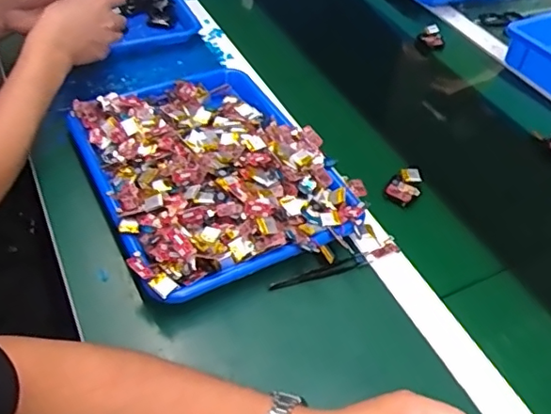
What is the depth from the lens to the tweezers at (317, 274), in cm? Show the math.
Edge pixels: (269, 290), (365, 257)
Physical size across the line of sight ~ 10.7 cm
Apparent size = sqrt((365 - 269)**2 + (290 - 257)**2) = 102 px
Focal length ~ 560 px
Distance from the camera = focal length * physical size / apparent size = 560 * 10.7 / 102 = 58.7 cm
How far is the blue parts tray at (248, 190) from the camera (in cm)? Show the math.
Edge pixels: (108, 216), (315, 132)
Physical size across the line of sight ~ 26.0 cm
Apparent size = sqrt((315 - 108)**2 + (216 - 132)**2) = 223 px
Distance from the camera = focal length * physical size / apparent size = 560 * 26.0 / 223 = 65.3 cm
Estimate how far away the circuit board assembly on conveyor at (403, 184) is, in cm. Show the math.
Edge pixels: (387, 197), (419, 168)
Physical size across the line of sight ~ 5.3 cm
Apparent size = sqrt((419 - 387)**2 + (197 - 168)**2) = 43 px
Distance from the camera = focal length * physical size / apparent size = 560 * 5.3 / 43 = 69.0 cm
